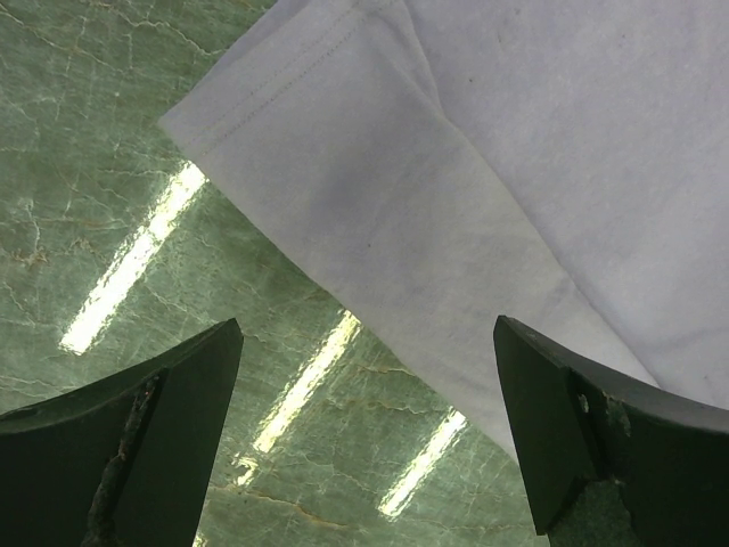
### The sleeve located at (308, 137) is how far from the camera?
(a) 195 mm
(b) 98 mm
a

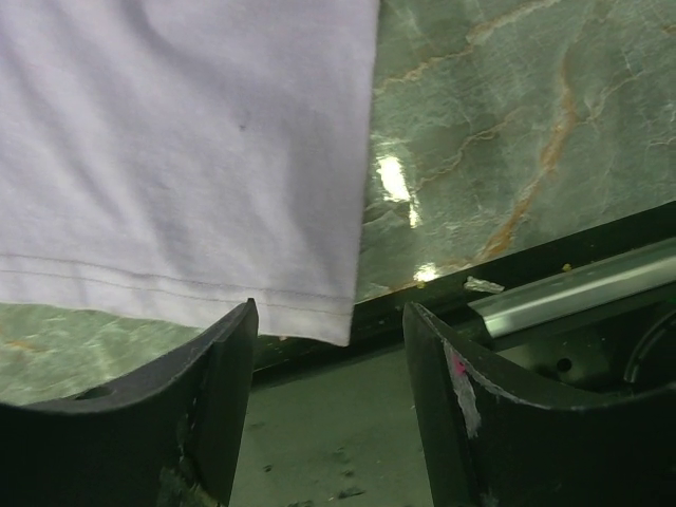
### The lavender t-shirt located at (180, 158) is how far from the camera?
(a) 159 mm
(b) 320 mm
a

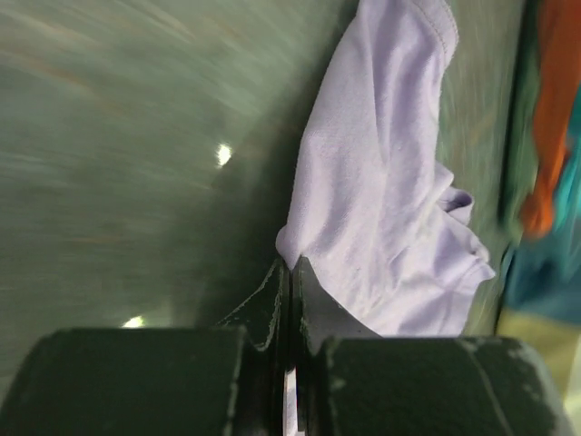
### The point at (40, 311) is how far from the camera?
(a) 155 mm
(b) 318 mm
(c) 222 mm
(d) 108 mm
d

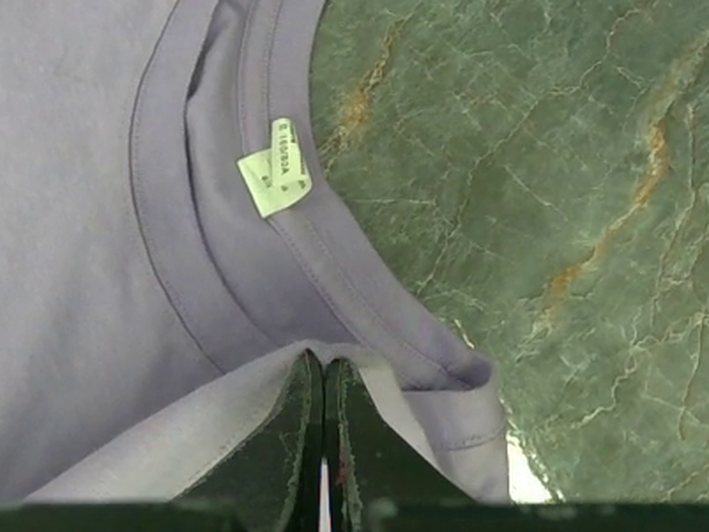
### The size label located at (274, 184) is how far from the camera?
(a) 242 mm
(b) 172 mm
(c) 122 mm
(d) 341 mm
a

